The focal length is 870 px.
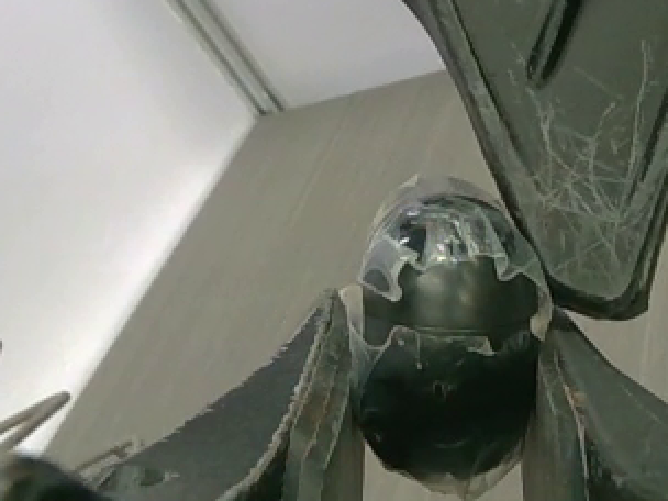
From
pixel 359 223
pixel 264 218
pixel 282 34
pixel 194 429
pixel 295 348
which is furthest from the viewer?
pixel 282 34

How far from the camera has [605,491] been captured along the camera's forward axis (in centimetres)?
6.5

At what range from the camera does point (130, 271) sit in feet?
2.900

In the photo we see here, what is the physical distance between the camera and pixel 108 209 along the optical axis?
872 mm

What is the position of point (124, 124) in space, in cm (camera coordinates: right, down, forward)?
(-20.6, -12.7, 89.4)

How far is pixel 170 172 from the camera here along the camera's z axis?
935 millimetres

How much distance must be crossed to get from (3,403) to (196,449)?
29.30 inches

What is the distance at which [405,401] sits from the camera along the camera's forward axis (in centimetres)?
10.5

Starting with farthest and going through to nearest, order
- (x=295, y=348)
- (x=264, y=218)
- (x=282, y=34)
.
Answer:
1. (x=282, y=34)
2. (x=264, y=218)
3. (x=295, y=348)

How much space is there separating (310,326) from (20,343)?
71.6 cm

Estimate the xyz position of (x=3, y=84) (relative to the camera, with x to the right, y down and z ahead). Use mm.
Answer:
(-285, -146, 794)

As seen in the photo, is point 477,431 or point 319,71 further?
point 319,71

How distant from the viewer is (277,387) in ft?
0.329

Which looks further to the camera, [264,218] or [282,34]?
[282,34]

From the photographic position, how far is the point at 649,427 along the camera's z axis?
8.3 centimetres

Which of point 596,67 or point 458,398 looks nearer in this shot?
point 458,398

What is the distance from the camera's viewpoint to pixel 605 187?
0.394ft

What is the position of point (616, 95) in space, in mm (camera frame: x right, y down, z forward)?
(42, -23, 124)

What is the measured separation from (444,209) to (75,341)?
76.8 centimetres

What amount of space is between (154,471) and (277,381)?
0.029 metres

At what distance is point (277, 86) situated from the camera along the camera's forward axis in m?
1.015

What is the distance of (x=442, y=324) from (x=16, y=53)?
78.6cm

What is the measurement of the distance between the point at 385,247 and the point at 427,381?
17mm
